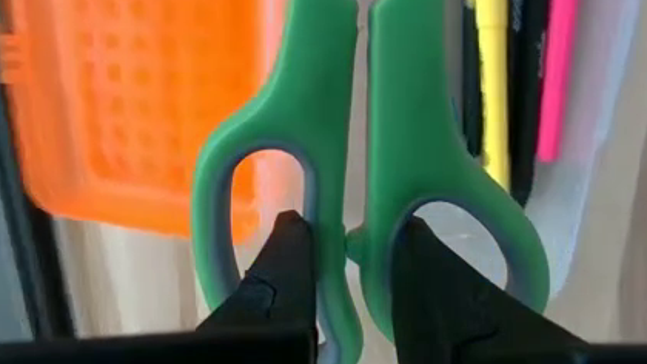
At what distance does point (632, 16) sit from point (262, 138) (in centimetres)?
17.8

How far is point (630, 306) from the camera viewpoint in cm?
23.3

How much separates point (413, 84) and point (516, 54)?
135 mm

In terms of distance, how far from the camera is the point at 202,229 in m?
0.10

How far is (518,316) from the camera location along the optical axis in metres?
0.07

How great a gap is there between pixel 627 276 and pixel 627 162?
0.05 m

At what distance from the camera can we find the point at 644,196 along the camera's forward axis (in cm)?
21.5

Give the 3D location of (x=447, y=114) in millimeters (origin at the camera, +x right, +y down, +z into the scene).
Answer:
(22, -12, 87)

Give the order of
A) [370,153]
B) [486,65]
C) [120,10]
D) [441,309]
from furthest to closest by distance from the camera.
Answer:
[120,10]
[486,65]
[370,153]
[441,309]

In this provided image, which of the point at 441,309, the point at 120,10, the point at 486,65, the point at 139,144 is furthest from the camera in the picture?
the point at 139,144

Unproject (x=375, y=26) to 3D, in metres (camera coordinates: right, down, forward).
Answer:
(0.008, -0.026, 0.081)

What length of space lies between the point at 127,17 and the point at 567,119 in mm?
213

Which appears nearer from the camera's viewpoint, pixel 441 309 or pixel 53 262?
pixel 441 309

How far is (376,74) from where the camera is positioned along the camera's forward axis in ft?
0.28

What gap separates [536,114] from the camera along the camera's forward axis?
206 mm

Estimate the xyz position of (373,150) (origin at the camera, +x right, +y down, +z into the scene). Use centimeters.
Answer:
(0.9, -0.6, 8.9)

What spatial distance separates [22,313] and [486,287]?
335 millimetres

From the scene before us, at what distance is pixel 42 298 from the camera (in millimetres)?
317

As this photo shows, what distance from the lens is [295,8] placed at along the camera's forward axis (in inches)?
3.22

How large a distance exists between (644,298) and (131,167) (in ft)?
0.87

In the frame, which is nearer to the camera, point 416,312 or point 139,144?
point 416,312

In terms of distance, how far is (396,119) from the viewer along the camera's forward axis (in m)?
0.09

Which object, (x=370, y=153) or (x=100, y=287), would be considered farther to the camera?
(x=100, y=287)
